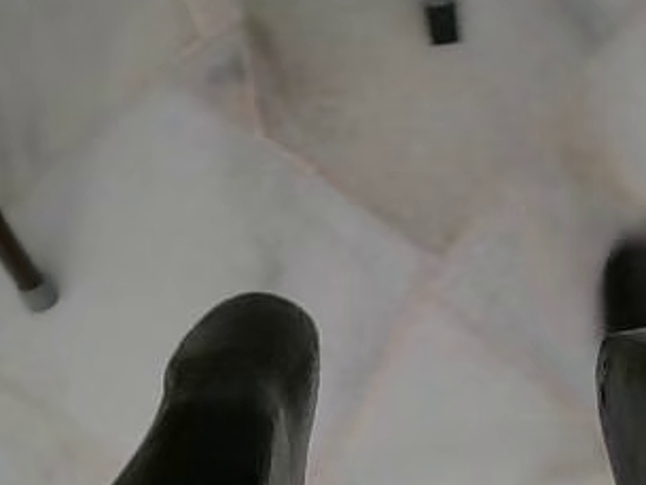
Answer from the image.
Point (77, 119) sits 27.9 inches from the camera.
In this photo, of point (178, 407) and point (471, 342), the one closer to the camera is point (178, 407).
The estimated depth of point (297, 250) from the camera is 26.4 inches.
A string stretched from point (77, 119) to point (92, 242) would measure 3.8 inches.
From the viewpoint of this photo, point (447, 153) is 25.3 inches away.
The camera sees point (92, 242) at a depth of 27.9 inches.
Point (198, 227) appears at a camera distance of 27.1 inches.
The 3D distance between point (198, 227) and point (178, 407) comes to 24.4 inches.
